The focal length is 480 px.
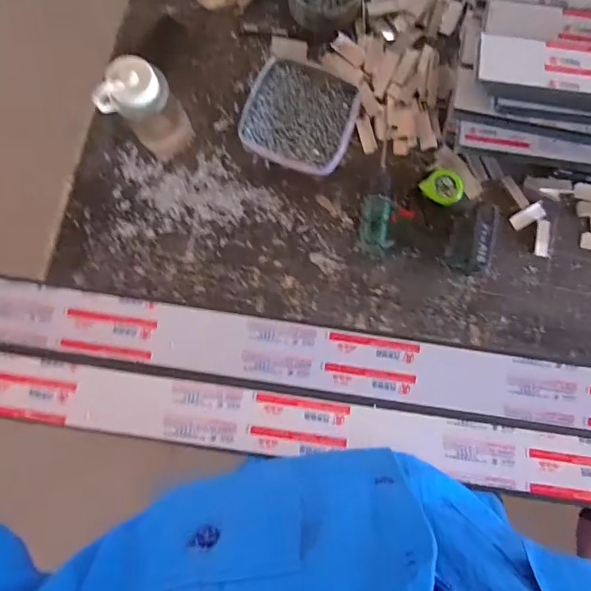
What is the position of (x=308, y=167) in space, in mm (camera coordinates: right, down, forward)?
(23, -229, 836)

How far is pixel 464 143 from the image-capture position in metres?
0.760

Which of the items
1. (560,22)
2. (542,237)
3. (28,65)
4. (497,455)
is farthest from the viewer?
(28,65)

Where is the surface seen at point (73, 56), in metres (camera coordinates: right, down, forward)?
(-0.608, -0.662, 1.315)

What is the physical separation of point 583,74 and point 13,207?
4.344ft

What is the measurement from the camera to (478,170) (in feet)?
2.741

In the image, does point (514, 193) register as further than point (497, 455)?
Yes

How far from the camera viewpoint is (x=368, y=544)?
0.305 meters

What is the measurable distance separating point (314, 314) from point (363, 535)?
53.3cm

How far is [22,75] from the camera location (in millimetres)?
1240

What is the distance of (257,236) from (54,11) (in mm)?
942

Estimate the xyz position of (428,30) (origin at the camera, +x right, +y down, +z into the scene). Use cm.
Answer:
(25.2, -50.3, 86.1)

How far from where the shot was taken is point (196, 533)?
0.331m

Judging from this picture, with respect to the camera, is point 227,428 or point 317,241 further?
point 317,241

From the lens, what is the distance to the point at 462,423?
1.825 feet

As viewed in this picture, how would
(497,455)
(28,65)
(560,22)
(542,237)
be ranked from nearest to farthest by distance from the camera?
(497,455)
(560,22)
(542,237)
(28,65)

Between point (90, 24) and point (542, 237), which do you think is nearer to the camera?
point (542, 237)

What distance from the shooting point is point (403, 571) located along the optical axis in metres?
0.277

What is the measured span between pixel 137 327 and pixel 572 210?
75.7cm

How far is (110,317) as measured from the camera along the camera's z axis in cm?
58.7

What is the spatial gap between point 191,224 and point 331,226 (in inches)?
9.80

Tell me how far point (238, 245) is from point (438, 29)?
0.555 m

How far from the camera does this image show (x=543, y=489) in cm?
53.7
